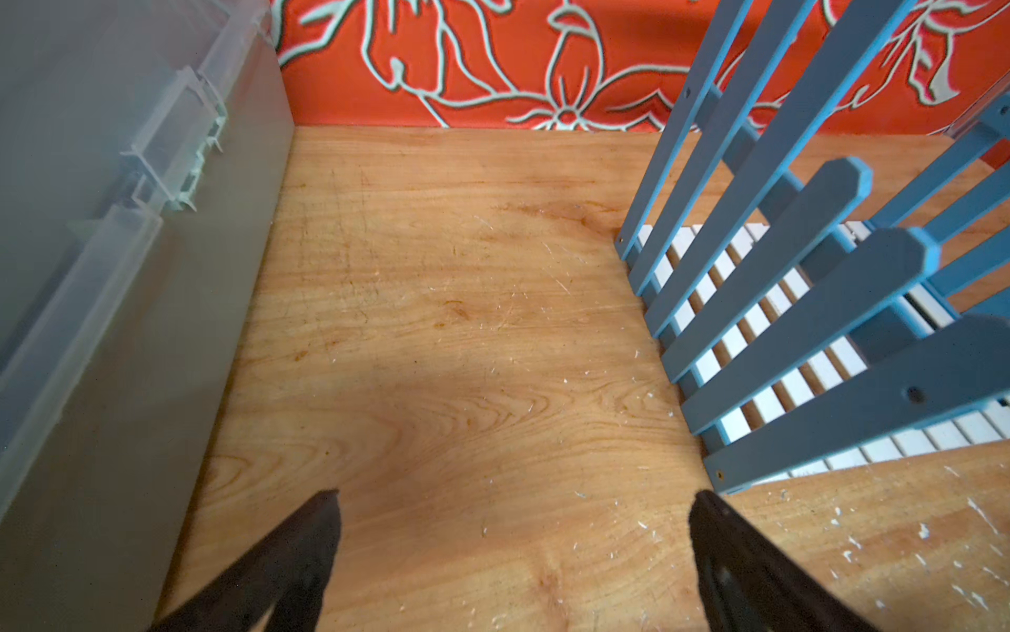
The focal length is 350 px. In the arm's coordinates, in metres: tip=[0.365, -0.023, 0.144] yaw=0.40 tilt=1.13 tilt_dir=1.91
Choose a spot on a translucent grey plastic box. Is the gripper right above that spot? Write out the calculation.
Translucent grey plastic box: at (109, 327)
Going straight down, the gripper lands at: (485, 552)
Error right in the picture ≈ -0.152 m
Error up in the picture ≈ 0.058 m
Picture right, in the arm's axes = (cos(yaw), sin(yaw)) = (cos(0.40), sin(0.40)) = (0.921, 0.389)
Picture up, in the arm's axes = (-sin(yaw), cos(yaw)) = (-0.389, 0.921)
Move = error right * picture right + error up * picture up = -0.152 * (0.921, 0.389) + 0.058 * (-0.389, 0.921) = (-0.163, -0.006) m
New position = tip + move = (0.365, -0.023) + (-0.163, -0.006) = (0.202, -0.029) m
Length of the move = sqrt((-0.163)^2 + (-0.006)^2) = 0.163 m
Lined up (within 0.02 m)? 0.163 >= 0.02, so no
